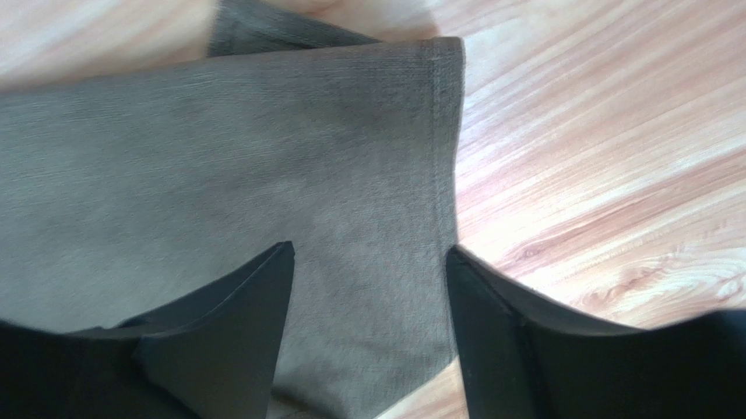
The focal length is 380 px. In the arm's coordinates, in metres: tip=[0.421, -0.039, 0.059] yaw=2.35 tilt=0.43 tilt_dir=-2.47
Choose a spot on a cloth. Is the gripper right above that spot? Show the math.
Cloth: at (187, 163)
Where the gripper would land: (364, 212)
Gap right in the image ≈ -0.079 m
Gap up in the image ≈ 0.026 m
Image right, in the arm's axes = (cos(yaw), sin(yaw)) = (cos(2.35), sin(2.35)) = (-0.703, 0.711)
Image up, in the arm's axes = (-sin(yaw), cos(yaw)) = (-0.711, -0.703)
Move = gap right × image right + gap up × image up = -0.079 × (-0.703, 0.711) + 0.026 × (-0.711, -0.703) = (0.037, -0.074) m
New position = tip + move = (0.421, -0.039) + (0.037, -0.074) = (0.458, -0.113) m
Length of the move = √(0.037² + (-0.074)²) = 0.083 m
Lined up (within 0.02 m)? 0.083 ≥ 0.02, so no
